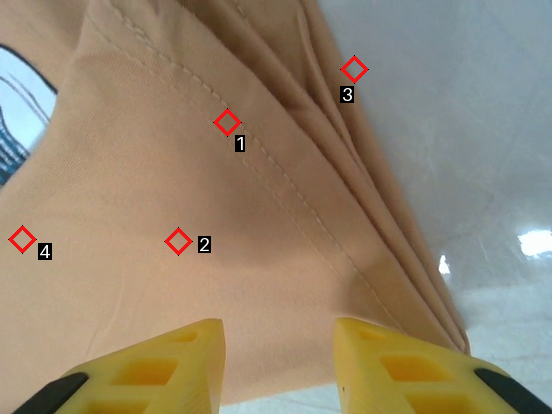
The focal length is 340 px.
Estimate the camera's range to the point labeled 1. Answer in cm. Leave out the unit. 8.9
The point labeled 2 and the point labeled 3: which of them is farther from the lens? point labeled 2
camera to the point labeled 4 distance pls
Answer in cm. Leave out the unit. 13.4
